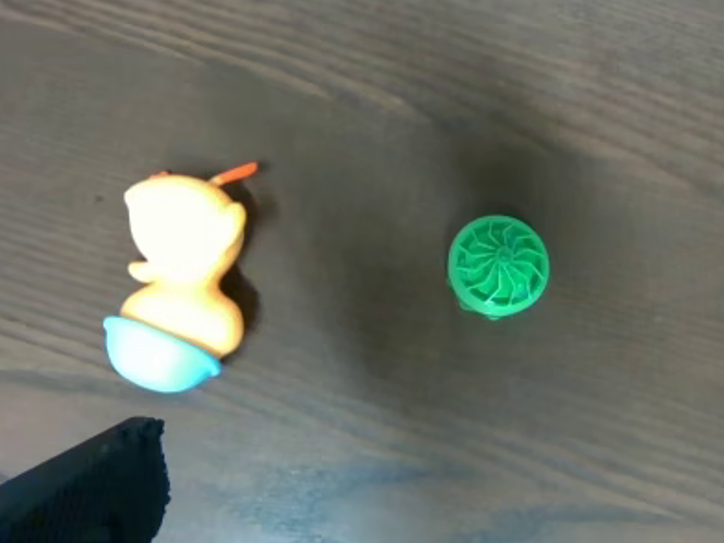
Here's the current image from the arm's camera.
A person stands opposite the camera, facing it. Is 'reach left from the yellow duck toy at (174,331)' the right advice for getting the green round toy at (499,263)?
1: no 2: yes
2
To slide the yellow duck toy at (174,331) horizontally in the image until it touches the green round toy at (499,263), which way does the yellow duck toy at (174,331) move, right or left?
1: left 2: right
2
